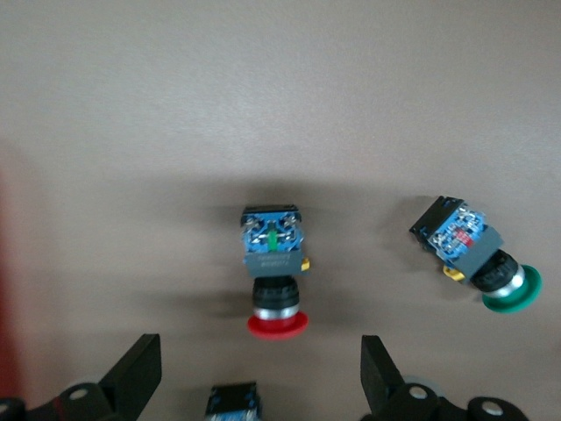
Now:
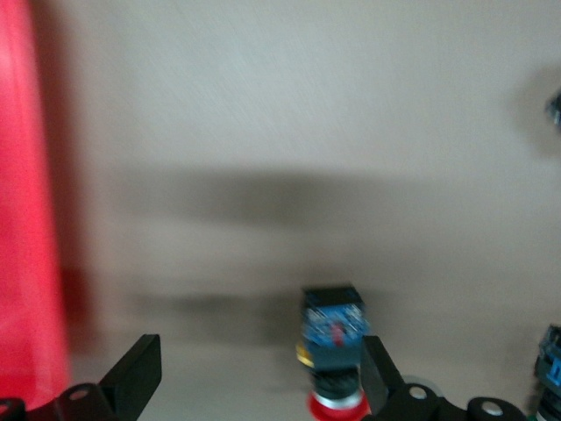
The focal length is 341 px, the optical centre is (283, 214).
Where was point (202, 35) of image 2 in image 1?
[109, 184]
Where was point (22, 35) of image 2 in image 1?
out of view
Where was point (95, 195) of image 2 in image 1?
[19, 316]
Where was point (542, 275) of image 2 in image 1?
[423, 367]
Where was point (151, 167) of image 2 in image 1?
[69, 291]
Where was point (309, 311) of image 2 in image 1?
[209, 415]
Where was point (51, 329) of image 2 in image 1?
out of view
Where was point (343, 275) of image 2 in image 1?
[246, 374]
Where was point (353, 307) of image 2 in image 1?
[247, 410]
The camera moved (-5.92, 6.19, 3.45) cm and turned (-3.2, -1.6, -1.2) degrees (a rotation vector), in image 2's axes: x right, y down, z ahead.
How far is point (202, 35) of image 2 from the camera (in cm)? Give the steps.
In image 1: (109, 184)
Lens distortion: small
Without the rotation = (109, 184) rotated by (3.2, 1.6, 1.2) degrees = (121, 162)
Disparity in y = 162 - 35 = 127 px
Pixels from centre = 162 - 214 = -52 px
Depth = (focal length * move down - pixels from centre * move ahead) / disparity = (341 * 6.19 - (-52) * 3.45) / 127 = (2110.79 - (-179.4)) / 127 = 2290.19 / 127 = 18.0 cm
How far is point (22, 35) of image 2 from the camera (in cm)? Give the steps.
In image 1: out of view, so can't triangulate
Depth by eye ~ 15.5 cm
